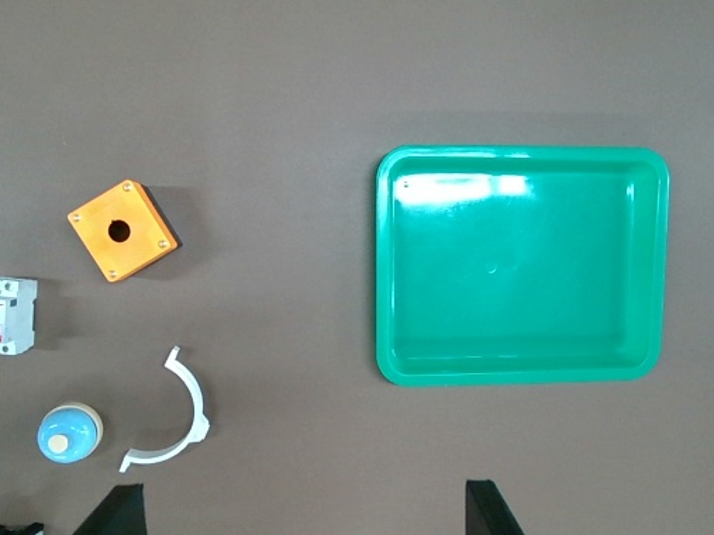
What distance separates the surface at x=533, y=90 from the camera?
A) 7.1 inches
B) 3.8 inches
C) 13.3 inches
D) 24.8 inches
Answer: D
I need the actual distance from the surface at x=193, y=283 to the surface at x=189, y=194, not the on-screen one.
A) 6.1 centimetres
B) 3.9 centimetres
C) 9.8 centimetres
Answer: C
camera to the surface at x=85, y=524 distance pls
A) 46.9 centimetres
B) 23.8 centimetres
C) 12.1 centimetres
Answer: C
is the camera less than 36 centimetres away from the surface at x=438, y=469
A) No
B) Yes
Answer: A
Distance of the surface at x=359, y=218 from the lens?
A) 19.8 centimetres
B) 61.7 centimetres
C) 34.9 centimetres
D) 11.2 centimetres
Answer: B
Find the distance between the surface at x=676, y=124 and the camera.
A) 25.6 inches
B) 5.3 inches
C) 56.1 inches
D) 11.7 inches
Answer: A
